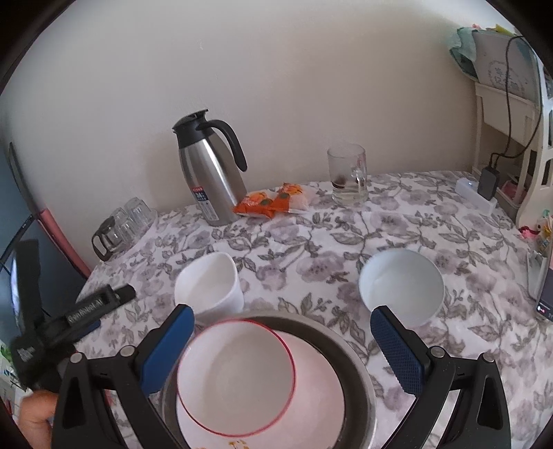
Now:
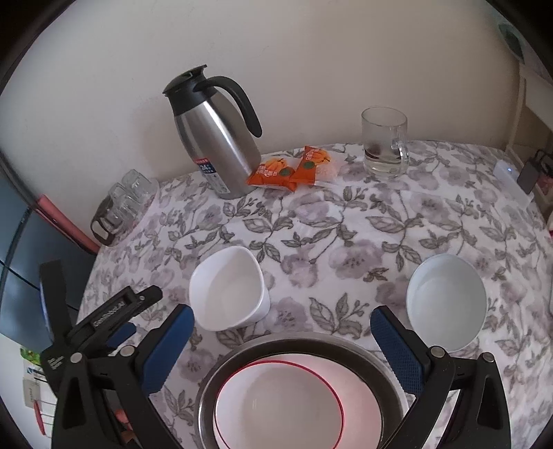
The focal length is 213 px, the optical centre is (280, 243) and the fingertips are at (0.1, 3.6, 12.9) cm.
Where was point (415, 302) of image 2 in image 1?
[372, 293]
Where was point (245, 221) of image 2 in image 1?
[229, 241]
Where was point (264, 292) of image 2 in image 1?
[238, 289]
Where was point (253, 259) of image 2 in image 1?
[231, 260]
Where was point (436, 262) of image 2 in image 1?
[388, 256]
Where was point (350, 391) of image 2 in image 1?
[310, 365]
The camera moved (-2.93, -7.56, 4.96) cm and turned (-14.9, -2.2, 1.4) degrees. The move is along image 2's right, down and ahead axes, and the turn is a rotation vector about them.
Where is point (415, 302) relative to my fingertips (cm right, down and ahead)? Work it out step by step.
Match in image 1: (372, 293)
Lens distortion: too large to triangulate
Depth ≈ 20.8 cm
Right of the camera ≈ 16.1 cm
Down from the camera ≈ 7.0 cm
From the fingertips = (right, down, depth) - fingertips = (16.1, 7.0, 20.8) - (0.1, 3.6, 12.9) = (16.0, 3.4, 7.9) cm
Is that point where the fingertips would close? no
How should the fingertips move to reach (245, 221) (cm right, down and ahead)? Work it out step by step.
Match in image 1: (229, 241)
Lens distortion: small
Corrected for the turn = (229, 241) rotated by (14.9, 2.2, -1.4) degrees = (235, 186)
Shift in y = 186 - 221 = -35 px
Pixels from centre = 186 - 243 = -57 px
Depth = (focal length · move down - pixels from centre · move ahead) / shift = (213 · (-7.56) - (-57) · 4.96) / (-35) = (-1610.28 - (-282.72)) / (-35) = -1327.56 / (-35) = 37.9 cm
Right of the camera = (x - centre x) · depth / focal length = (245 - 280) · 37.9 / 213 = -6.2 cm
Down from the camera = (y - centre y) · depth / focal length = (221 - 243) · 37.9 / 213 = -3.9 cm
From the fingertips = (right, down, depth) - fingertips = (-6.2, -3.9, 37.9) - (0.1, 3.6, 12.9) = (-6.3, -7.5, 25.0) cm
Is that point where the fingertips would close? no
